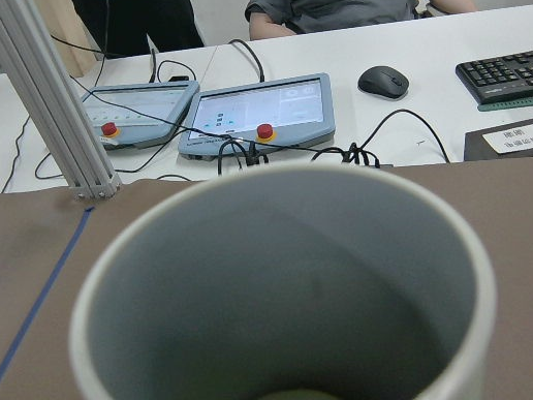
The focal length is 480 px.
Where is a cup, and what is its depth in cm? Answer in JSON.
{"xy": [334, 281], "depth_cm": 13.1}
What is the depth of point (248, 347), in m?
0.14
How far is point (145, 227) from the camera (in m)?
0.11
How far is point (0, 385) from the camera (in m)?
0.48
